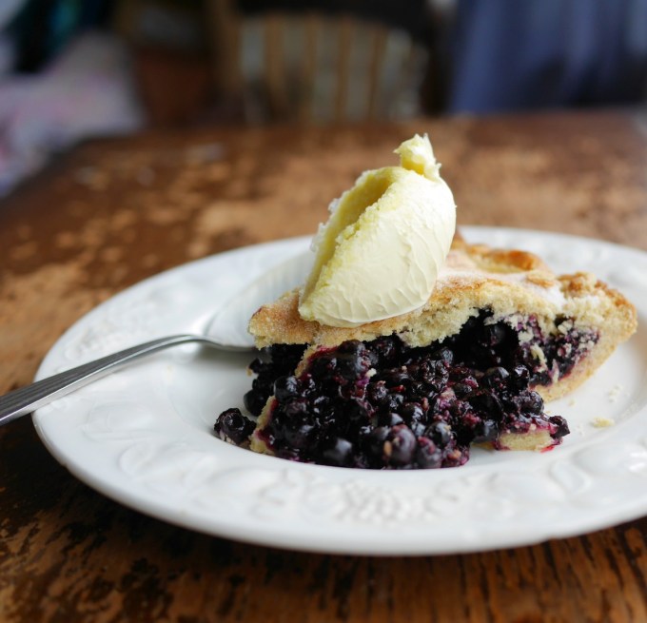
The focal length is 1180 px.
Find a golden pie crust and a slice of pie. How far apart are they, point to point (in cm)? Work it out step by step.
Golden pie crust: pixel (466, 301), depth ≈ 35.0 cm
Slice of pie: pixel (432, 367), depth ≈ 34.0 cm
Gap in the image plane ≈ 2.2 cm
Depth gap = 35.0 - 34.0 = 1.0 cm
Straight-line distance = √(gap in the image plane² + depth gap²) = √(2.2² + 1.0²) = 2.4 cm
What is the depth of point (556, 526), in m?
0.27
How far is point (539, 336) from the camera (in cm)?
35.6
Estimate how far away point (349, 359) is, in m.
0.33
